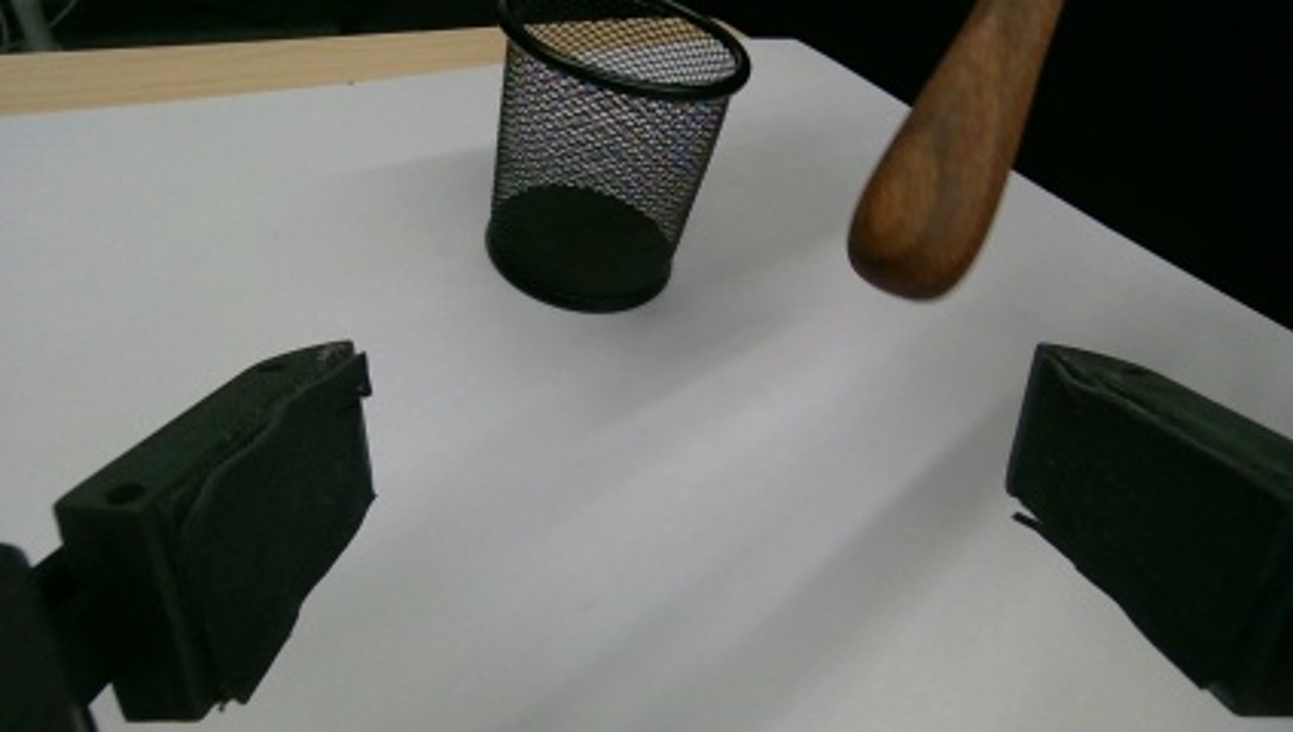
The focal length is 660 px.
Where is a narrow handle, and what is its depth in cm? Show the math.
Position in the image: (928, 202)
Endpoints: (909, 113), (1010, 163)
Size in pixels = sqrt((1010 - 909)^2 + (163 - 113)^2) = 113 px
Physical size ≈ 2.5 cm
Distance = focal length * physical size / size in pixels = 660 * 2.5 / 113 = 14.6 cm
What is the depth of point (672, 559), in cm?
20.5
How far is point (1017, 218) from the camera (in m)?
0.44
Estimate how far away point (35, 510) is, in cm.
16.9
